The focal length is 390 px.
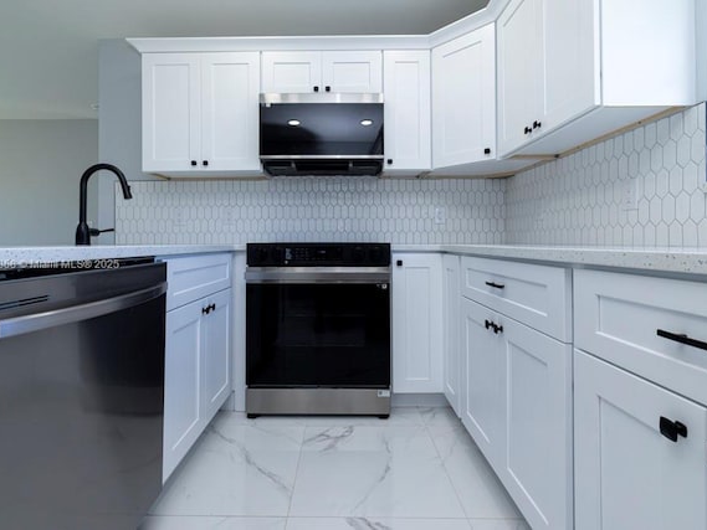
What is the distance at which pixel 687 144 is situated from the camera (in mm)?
1246

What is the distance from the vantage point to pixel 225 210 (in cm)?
270

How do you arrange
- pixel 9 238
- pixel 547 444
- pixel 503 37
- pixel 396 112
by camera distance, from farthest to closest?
pixel 9 238
pixel 396 112
pixel 503 37
pixel 547 444

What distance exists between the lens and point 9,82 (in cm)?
395

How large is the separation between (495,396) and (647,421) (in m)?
0.76

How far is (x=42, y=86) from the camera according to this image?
4031mm

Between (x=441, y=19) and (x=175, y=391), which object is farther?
(x=441, y=19)

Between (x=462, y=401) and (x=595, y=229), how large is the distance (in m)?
0.98

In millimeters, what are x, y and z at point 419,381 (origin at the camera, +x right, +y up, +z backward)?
(386, -684, -2289)

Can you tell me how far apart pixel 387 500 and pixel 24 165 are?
6223 millimetres

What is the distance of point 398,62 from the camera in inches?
92.1

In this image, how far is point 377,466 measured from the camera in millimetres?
1699

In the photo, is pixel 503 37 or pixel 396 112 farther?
pixel 396 112

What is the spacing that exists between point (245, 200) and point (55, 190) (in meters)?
4.06

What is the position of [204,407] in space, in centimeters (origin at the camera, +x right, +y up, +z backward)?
(-68, -65, -178)

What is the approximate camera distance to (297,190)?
8.81 feet

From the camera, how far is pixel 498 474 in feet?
4.56

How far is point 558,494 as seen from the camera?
3.20 feet

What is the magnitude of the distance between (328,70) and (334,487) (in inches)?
86.4

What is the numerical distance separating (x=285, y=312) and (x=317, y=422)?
24.8 inches

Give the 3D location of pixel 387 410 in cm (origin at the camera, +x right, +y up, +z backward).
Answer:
(19, -81, -218)

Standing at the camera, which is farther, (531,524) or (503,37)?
(503,37)

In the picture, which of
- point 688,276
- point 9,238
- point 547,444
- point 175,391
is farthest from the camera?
point 9,238
